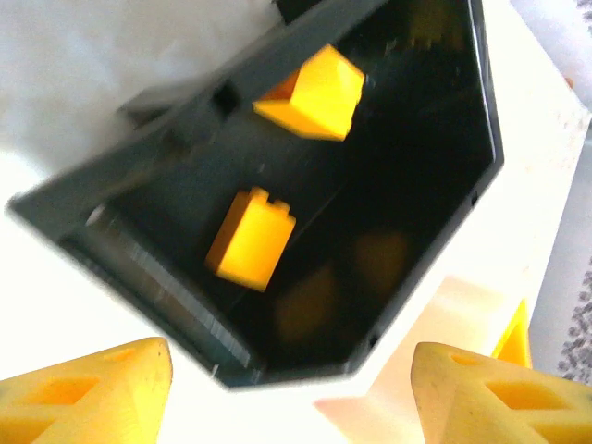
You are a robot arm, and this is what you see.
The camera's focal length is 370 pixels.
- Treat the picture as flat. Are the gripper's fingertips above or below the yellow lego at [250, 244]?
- Below
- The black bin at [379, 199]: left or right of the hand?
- Right
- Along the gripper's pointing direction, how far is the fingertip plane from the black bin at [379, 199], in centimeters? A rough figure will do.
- 12 cm
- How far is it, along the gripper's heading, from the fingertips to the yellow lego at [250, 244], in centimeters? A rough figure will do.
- 9 cm
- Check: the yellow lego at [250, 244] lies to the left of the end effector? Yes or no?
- Yes
